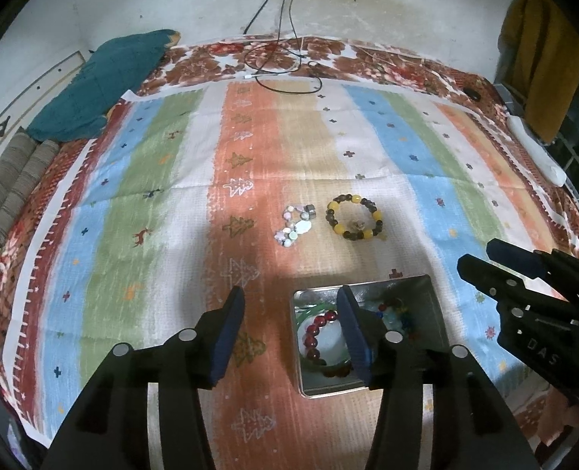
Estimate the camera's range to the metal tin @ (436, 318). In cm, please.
18.6 centimeters

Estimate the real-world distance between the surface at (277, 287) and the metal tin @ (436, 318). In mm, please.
172 millimeters

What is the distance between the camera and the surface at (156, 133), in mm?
410 millimeters

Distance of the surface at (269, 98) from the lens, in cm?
48.6 centimeters

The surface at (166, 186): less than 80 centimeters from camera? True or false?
true

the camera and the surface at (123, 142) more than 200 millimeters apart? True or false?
true

